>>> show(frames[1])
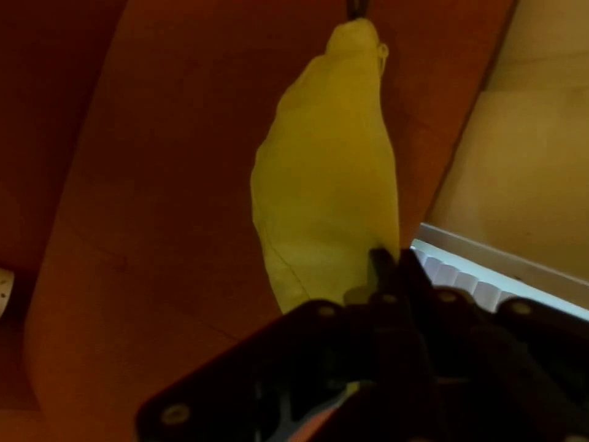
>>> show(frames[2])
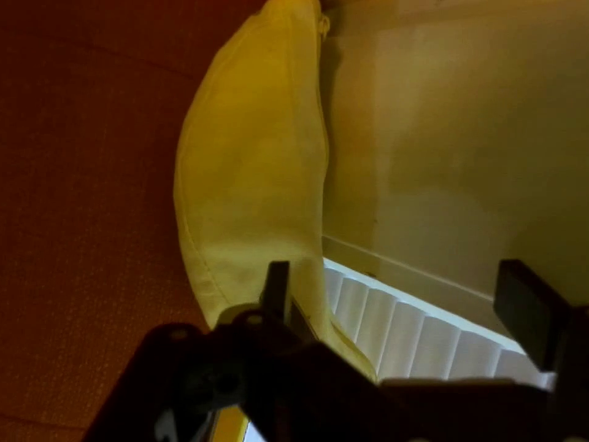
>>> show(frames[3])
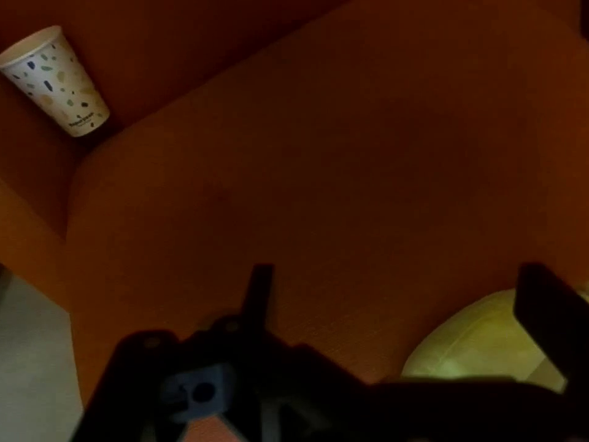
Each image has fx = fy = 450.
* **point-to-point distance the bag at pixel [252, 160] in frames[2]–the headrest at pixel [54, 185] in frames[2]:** 4.1 inches
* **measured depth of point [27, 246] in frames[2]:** 9.1 inches
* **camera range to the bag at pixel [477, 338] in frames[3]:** 13.0 inches
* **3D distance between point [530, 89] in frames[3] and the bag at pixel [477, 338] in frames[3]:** 9.4 inches
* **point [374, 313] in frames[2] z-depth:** 11.5 inches
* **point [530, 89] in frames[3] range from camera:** 16.1 inches
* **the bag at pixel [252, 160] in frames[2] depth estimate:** 7.7 inches
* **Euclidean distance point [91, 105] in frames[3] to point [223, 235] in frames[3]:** 11.0 inches
